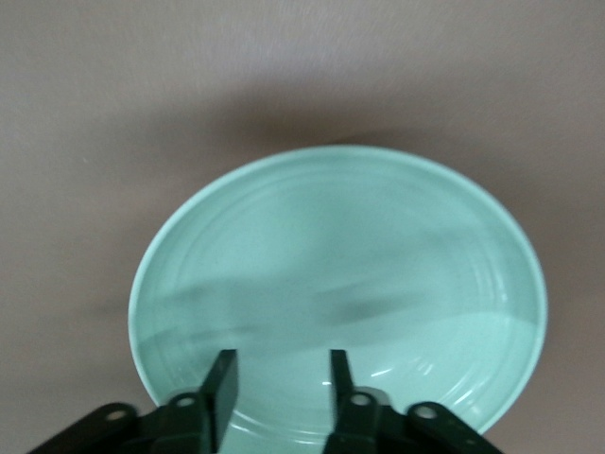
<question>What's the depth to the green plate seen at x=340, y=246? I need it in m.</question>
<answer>~0.176 metres</answer>
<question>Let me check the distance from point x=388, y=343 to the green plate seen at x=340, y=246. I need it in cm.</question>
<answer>~6.5 centimetres</answer>
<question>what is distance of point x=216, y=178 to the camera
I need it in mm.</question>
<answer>~167 millimetres</answer>
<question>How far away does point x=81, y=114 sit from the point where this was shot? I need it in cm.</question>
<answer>~15.5 centimetres</answer>
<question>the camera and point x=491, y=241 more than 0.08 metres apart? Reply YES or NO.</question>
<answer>YES</answer>
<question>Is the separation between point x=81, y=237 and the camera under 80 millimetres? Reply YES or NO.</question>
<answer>NO</answer>
